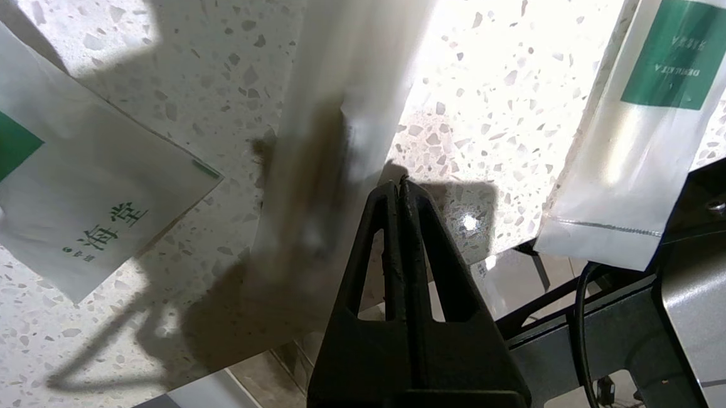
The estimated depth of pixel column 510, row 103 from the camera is 13.2cm.
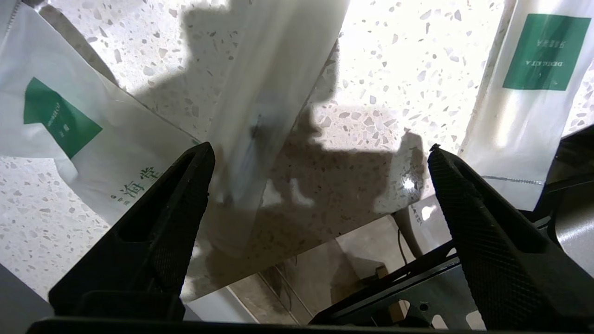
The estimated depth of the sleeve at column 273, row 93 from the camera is 14.0cm.
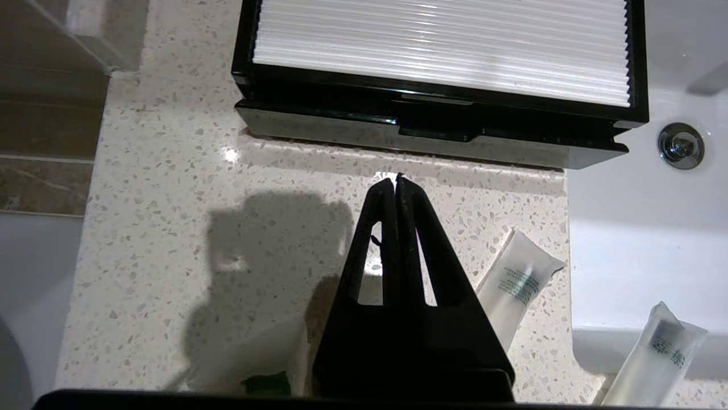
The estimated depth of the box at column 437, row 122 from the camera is 19.9cm.
